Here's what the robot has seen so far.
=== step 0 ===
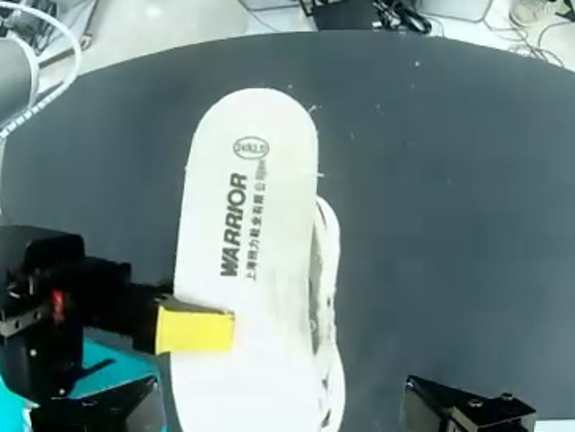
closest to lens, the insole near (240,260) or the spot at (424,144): the insole near (240,260)
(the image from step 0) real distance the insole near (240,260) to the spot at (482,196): 23 cm
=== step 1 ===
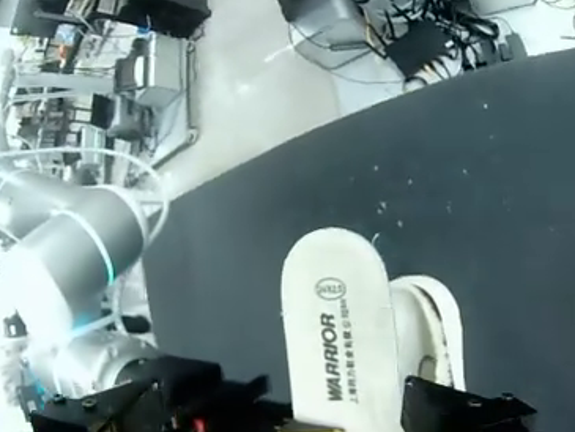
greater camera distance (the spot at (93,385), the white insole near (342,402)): the spot at (93,385)
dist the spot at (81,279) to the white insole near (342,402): 25 cm
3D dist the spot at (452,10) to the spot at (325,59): 46 cm
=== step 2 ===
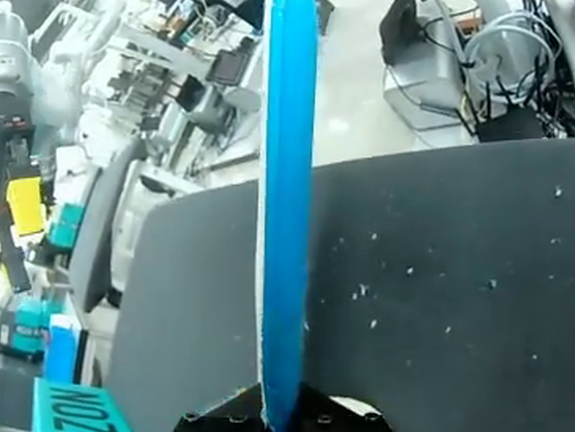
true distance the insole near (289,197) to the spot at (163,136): 314 cm
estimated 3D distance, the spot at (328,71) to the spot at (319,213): 165 cm
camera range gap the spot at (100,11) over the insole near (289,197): 128 cm
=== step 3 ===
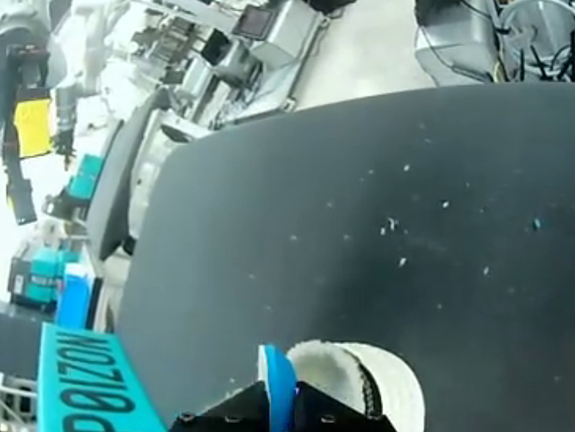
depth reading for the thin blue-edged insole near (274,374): 10 cm
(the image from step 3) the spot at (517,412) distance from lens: 10 cm
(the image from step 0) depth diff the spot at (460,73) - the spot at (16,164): -17 cm
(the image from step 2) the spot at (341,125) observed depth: 145 cm
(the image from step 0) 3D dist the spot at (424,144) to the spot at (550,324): 21 cm
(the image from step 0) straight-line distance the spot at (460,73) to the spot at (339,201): 18 cm
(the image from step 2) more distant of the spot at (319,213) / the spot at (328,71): the spot at (328,71)
